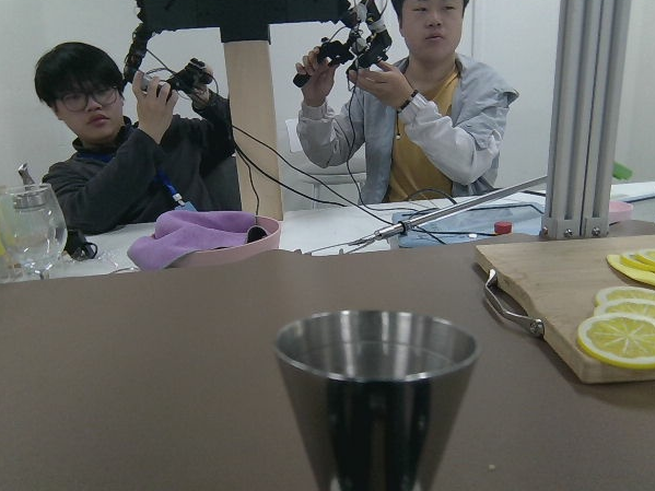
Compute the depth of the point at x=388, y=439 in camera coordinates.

0.134 m

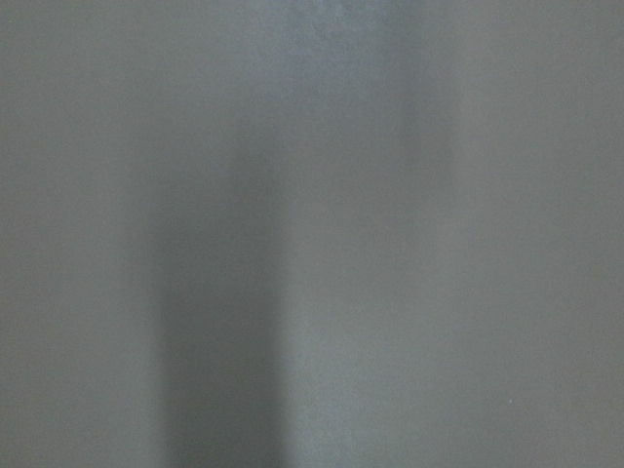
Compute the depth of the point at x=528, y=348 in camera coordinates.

0.344 m

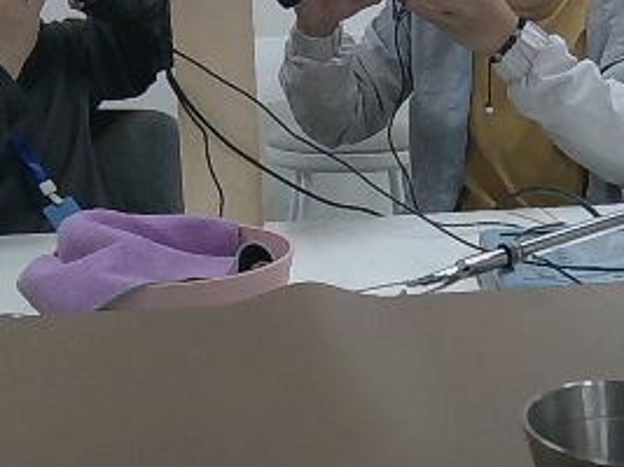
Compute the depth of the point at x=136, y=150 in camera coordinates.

1.627 m

